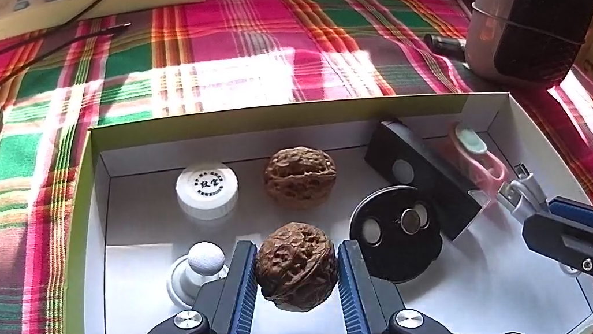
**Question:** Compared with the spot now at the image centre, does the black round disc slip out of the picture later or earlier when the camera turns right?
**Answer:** Later

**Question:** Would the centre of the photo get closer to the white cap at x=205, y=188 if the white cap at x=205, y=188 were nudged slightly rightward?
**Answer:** Yes

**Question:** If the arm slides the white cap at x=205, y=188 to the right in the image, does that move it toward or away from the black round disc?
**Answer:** Toward

